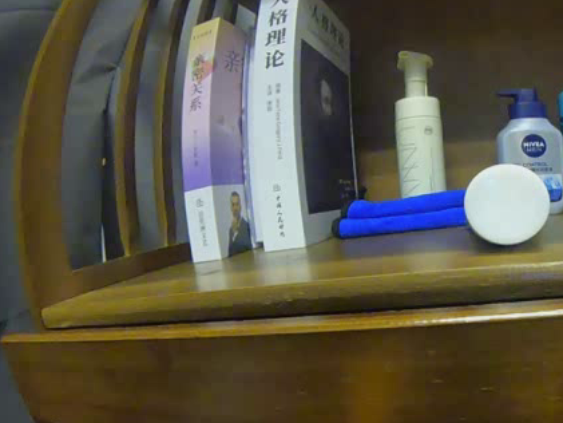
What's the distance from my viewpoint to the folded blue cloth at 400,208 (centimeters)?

about 33.5cm

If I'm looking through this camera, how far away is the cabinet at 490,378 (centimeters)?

about 10.4cm

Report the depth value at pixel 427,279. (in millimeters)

about 129mm

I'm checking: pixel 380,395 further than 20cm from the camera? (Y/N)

N

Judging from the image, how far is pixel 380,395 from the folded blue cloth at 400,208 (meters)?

about 0.235m

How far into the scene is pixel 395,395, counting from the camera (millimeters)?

about 117mm

